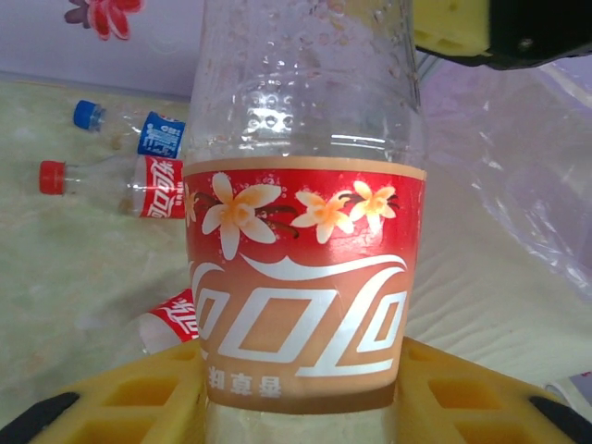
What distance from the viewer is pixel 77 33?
43.5 cm

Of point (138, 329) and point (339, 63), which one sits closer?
point (339, 63)

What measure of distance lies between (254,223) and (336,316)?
0.02 meters

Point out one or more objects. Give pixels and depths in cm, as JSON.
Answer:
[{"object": "red-label bottle", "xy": [296, 277], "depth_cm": 6.1}]

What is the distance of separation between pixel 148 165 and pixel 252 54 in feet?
1.00

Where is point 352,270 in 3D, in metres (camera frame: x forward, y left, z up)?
(0.062, -0.010, -0.008)

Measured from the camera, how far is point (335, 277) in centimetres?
6.1

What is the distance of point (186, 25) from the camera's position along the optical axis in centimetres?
48.9

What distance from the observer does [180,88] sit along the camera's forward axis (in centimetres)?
56.0

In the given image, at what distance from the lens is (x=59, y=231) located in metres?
0.33

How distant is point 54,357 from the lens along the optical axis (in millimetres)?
267

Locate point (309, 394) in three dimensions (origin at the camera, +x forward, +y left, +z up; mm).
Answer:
(61, -2, -29)

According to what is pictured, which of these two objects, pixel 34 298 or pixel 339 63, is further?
pixel 34 298

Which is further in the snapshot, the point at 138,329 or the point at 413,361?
the point at 138,329

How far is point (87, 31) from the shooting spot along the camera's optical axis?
43.9 centimetres

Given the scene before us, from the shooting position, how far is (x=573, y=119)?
1.211ft

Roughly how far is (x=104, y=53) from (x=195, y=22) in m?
0.12
